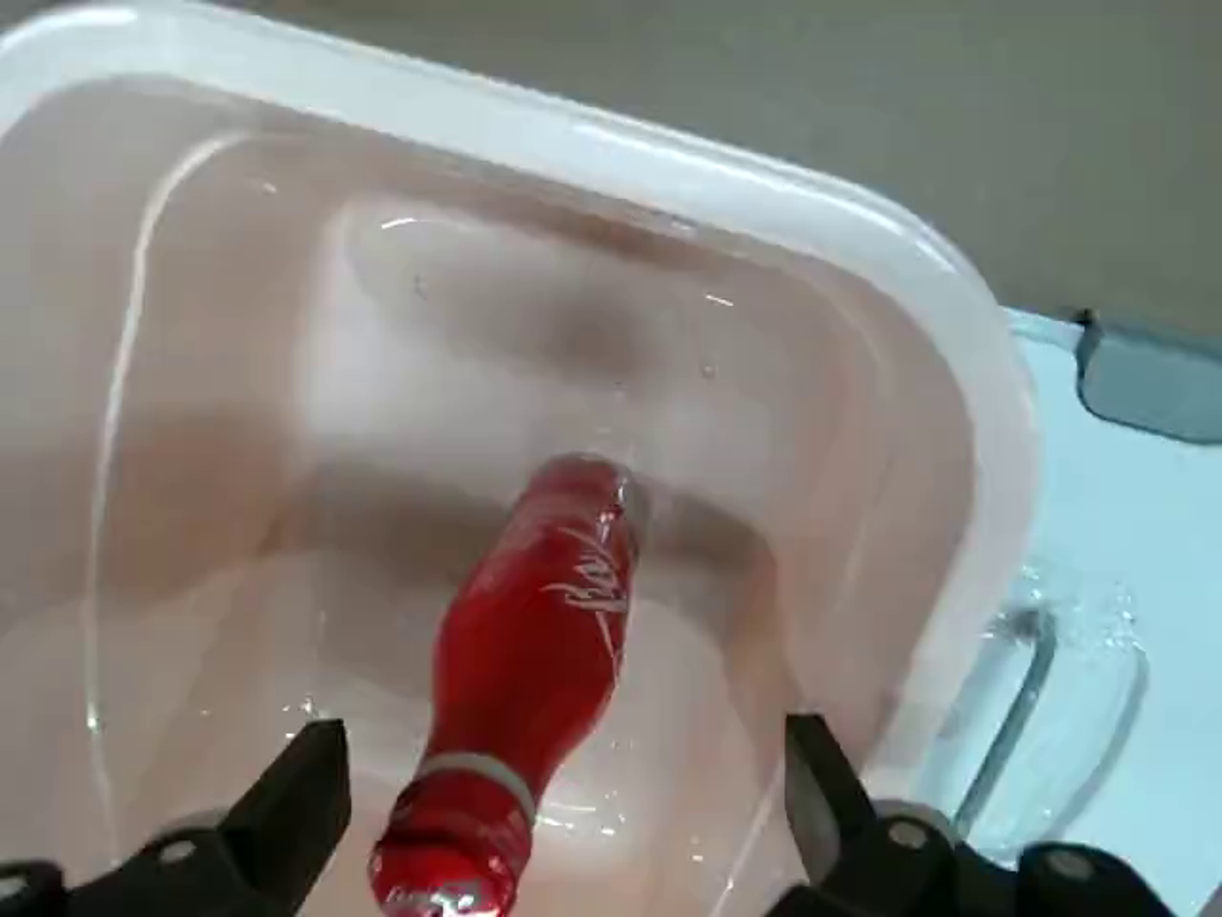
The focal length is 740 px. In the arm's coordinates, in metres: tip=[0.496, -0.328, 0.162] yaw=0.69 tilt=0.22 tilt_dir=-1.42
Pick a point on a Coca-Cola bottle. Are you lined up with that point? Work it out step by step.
Coca-Cola bottle: pixel (529, 631)
Spot straight below the gripper: (606, 595)
Offset right in the image ≈ -0.017 m
Offset up in the image ≈ 0.001 m
Image right, in the arm's axes = (cos(yaw), sin(yaw)) = (cos(0.69), sin(0.69)) = (0.771, 0.637)
Image up, in the arm's axes = (-sin(yaw), cos(yaw)) = (-0.637, 0.771)
Move = offset right × image right + offset up × image up = -0.017 × (0.771, 0.637) + 0.001 × (-0.637, 0.771) = (-0.014, -0.010) m
Goal = tip + move = (0.496, -0.328) + (-0.014, -0.010) = (0.482, -0.338) m
Length of the move = √((-0.014)² + (-0.010)²) = 0.017 m
Lined up (within 0.02 m)? 0.017 < 0.02, so yes
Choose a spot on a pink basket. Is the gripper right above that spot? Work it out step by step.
Pink basket: pixel (573, 127)
Spot straight below the gripper: (606, 595)
Offset right in the image ≈ 0.001 m
Offset up in the image ≈ 0.116 m
Image right, in the arm's axes = (cos(yaw), sin(yaw)) = (cos(0.69), sin(0.69)) = (0.771, 0.637)
Image up, in the arm's axes = (-sin(yaw), cos(yaw)) = (-0.637, 0.771)
Move = offset right × image right + offset up × image up = 0.001 × (0.771, 0.637) + 0.116 × (-0.637, 0.771) = (-0.073, 0.090) m
Goal = tip + move = (0.496, -0.328) + (-0.073, 0.090) = (0.423, -0.238) m
Length of the move = √((-0.073)² + 0.090²) = 0.116 m
Lined up (within 0.02 m)? 0.116 ≥ 0.02, so no
